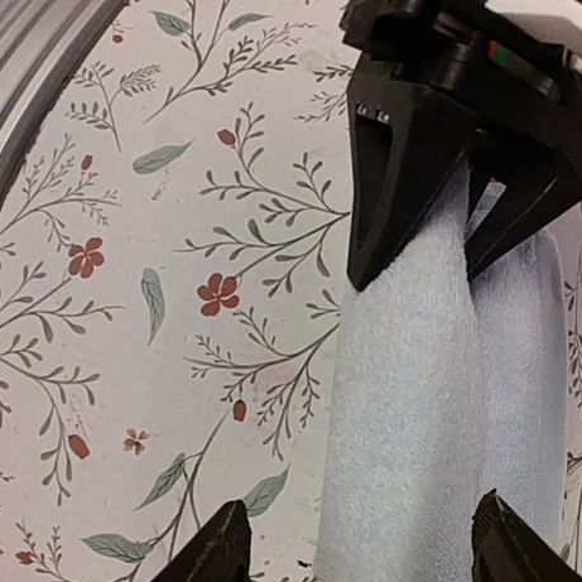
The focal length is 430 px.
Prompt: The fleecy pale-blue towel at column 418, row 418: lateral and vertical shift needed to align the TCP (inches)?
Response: 0.7 right; 0.0 up

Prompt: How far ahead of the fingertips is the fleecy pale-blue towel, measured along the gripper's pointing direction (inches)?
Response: 1.5

